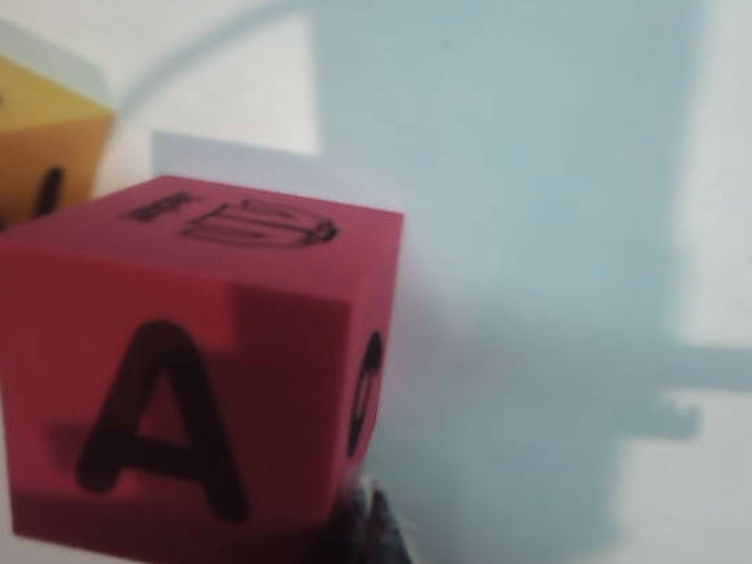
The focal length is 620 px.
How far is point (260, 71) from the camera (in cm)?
12.2
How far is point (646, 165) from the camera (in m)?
0.12
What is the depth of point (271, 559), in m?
0.09
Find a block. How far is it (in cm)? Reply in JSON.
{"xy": [191, 327], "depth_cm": 8.4}
